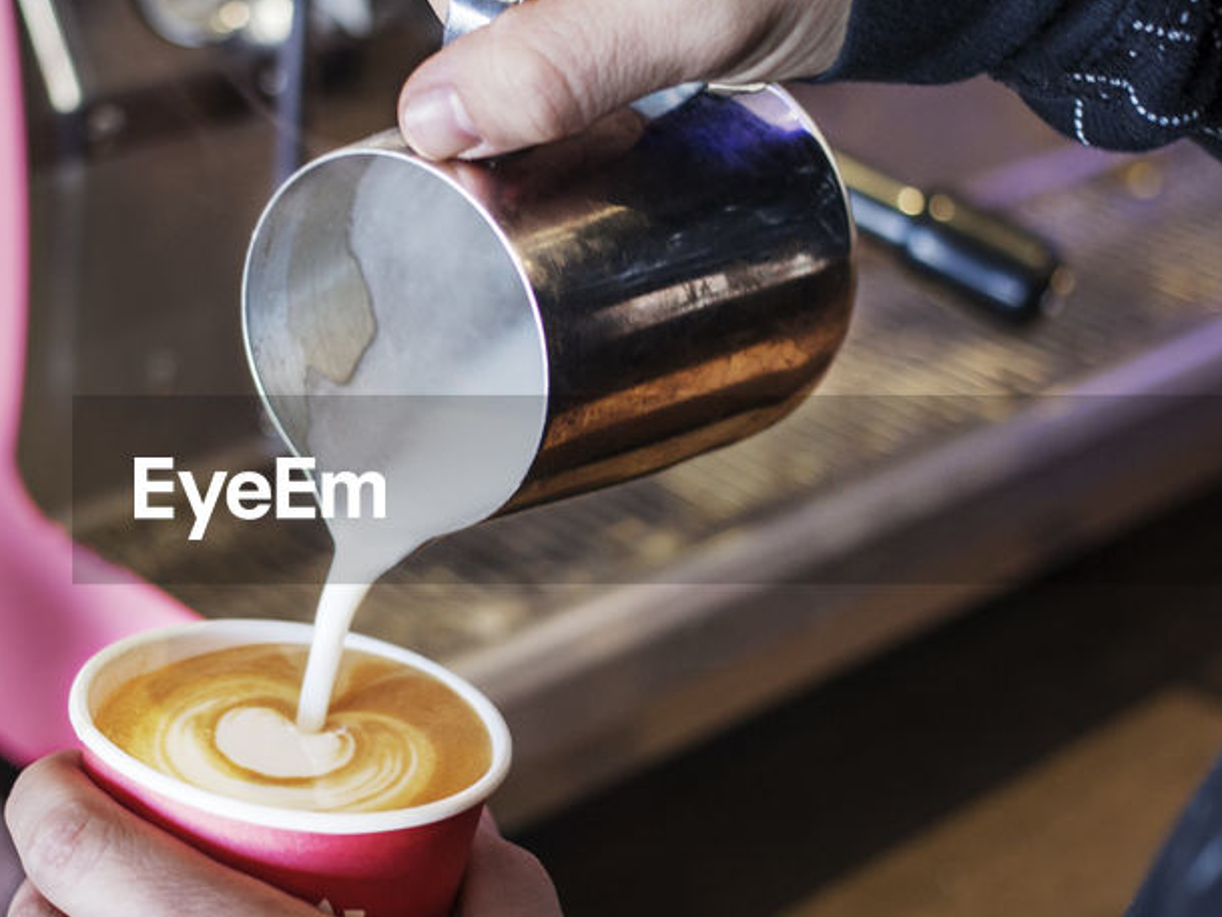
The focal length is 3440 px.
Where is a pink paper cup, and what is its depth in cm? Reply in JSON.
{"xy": [301, 841], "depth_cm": 68.5}
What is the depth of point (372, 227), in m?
0.765
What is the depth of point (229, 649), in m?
0.762
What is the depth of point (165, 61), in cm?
103.1
